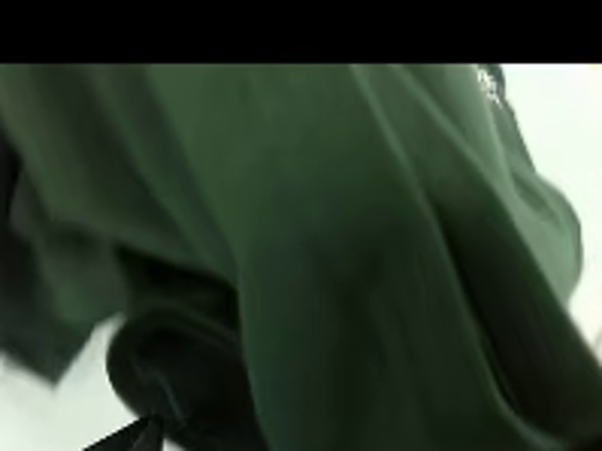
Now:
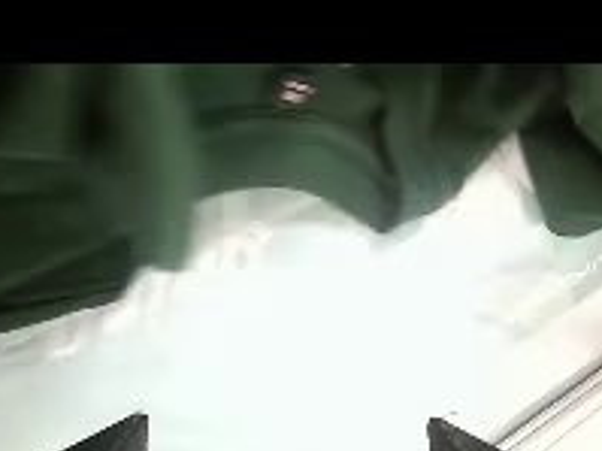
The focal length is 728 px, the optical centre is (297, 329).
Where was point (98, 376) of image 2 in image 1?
out of view
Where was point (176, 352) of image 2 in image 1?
out of view
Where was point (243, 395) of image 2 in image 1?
out of view
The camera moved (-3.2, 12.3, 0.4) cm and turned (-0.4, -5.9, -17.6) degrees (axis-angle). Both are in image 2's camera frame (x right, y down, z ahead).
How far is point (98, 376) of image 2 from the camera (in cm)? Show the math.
Same point in image 1: out of view, so can't triangulate
Depth by eye ≈ 26.5 cm
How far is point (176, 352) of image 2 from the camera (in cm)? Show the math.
Same point in image 1: out of view, so can't triangulate
Depth by eye ≈ 28.0 cm
